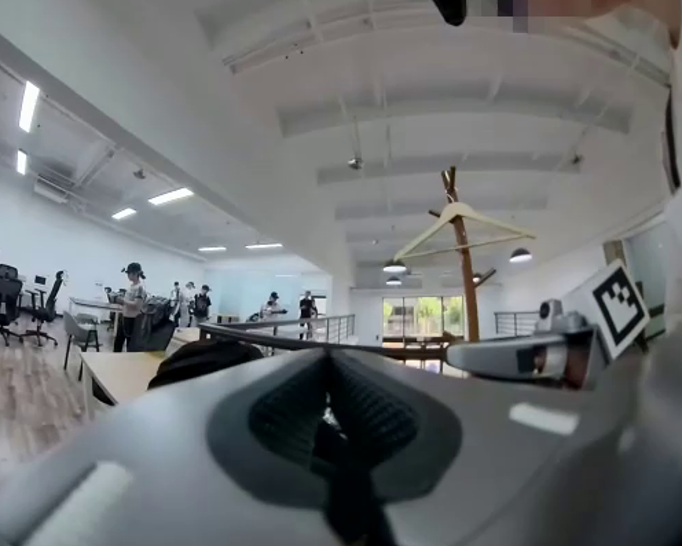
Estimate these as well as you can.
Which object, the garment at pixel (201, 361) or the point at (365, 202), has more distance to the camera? the point at (365, 202)
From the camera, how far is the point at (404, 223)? 5.59 m
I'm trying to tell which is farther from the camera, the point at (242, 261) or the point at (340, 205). the point at (242, 261)
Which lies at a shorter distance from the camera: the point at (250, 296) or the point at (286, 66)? the point at (286, 66)
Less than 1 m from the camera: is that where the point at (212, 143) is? no
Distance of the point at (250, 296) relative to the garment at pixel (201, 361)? 6.05 m
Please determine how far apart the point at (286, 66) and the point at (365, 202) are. 3.57 m
